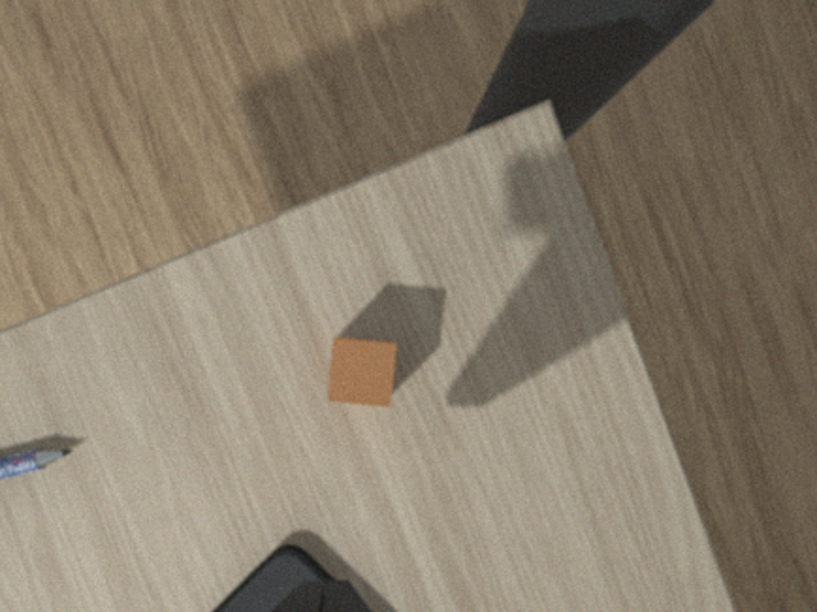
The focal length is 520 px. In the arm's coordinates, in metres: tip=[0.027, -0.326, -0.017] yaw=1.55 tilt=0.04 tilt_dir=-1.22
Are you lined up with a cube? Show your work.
Cube: at (362, 371)
Spot straight below the gripper: (338, 519)
Offset right in the picture ≈ 0.011 m
Offset up in the picture ≈ 0.063 m
Picture right, in the arm's axes = (cos(yaw), sin(yaw)) = (cos(1.55), sin(1.55)) = (0.021, 1.000)
Picture up, in the arm's axes = (-sin(yaw), cos(yaw)) = (-1.000, 0.021)
Move = offset right × picture right + offset up × picture up = 0.011 × (0.021, 1.000) + 0.063 × (-1.000, 0.021) = (-0.063, 0.012) m
New position = tip + move = (0.027, -0.326) + (-0.063, 0.012) = (-0.036, -0.314) m
Distance to move = √((-0.063)² + 0.012²) = 0.064 m
Lined up (within 0.02 m)? 0.064 ≥ 0.02, so no
